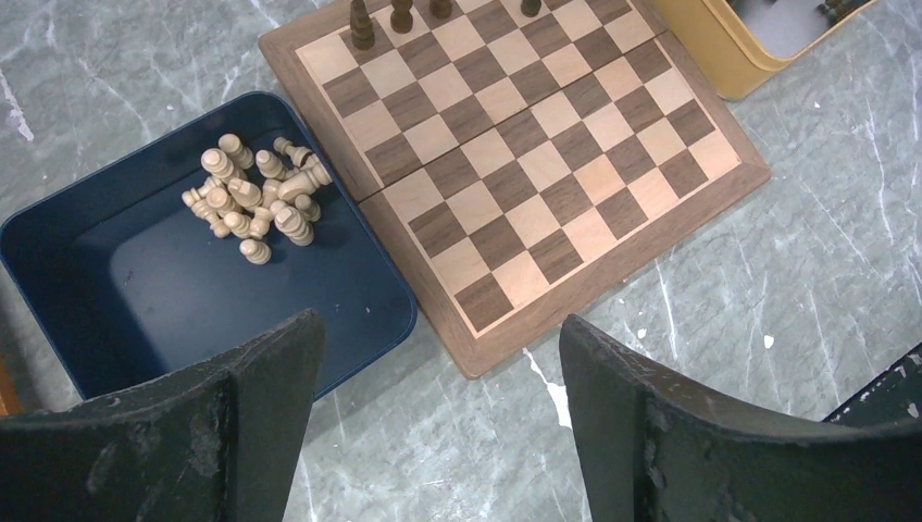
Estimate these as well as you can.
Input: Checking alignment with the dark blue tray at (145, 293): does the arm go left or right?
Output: Left for the dark blue tray at (145, 293).
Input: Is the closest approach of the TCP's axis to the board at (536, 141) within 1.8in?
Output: No.
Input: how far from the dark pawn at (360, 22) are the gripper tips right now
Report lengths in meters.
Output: 0.256m from the fingertips.
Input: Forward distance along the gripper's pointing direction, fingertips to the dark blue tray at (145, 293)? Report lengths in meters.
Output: Still 0.104m.
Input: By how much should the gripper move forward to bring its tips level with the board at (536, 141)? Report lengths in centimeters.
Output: About 20.8cm.
